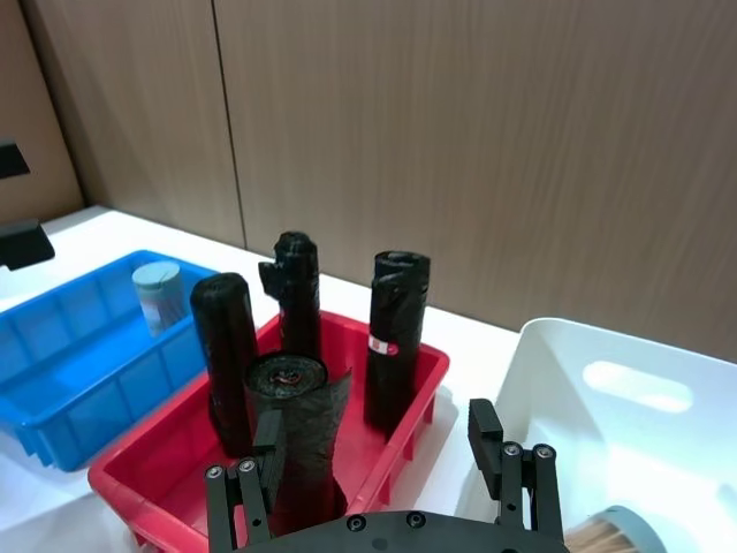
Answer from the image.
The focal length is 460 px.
**Question:** Guess how far the spot at pixel x=477, y=31 is from the lens. [mm] Return JSON.
**Answer:** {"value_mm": 429}

**Question:** checking depth order, the spot at pixel x=413, y=313 or the spot at pixel x=116, y=188 nearer the camera? Return JSON.
**Answer:** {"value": "spot at pixel x=413, y=313"}

**Question:** How far does the camera sit from the spot at pixel x=83, y=77? [mm] Return JSON.
**Answer:** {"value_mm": 728}

